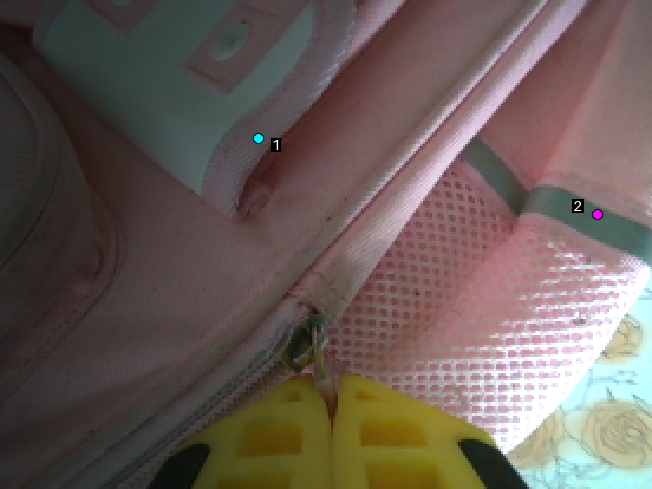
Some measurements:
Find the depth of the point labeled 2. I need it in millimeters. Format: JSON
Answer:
{"value_mm": 115}
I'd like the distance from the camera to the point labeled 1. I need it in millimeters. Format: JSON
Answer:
{"value_mm": 108}
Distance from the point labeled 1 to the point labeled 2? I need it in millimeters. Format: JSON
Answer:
{"value_mm": 100}
